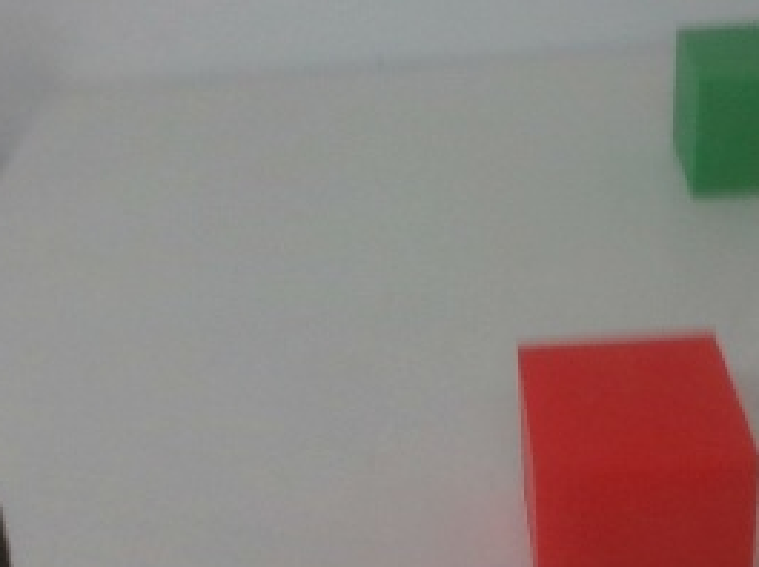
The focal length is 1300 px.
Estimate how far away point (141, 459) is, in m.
0.40
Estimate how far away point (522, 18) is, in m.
0.62
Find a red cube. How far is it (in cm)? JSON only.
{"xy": [640, 451], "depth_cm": 30.5}
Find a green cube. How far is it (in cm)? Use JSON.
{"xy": [754, 70], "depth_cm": 48.5}
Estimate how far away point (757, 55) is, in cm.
49.8
